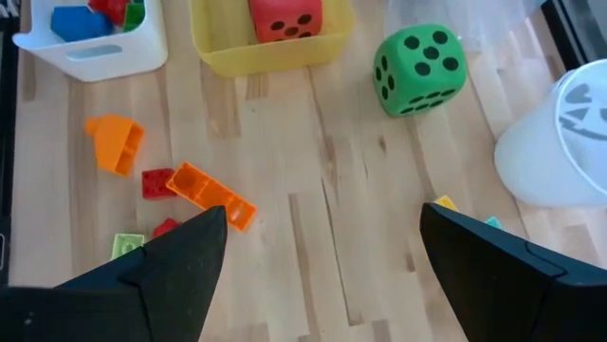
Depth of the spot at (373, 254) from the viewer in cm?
35.5
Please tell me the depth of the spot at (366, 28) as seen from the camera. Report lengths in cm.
42.6
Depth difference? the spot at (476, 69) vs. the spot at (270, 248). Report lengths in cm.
6.2
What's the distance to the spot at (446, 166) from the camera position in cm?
38.2
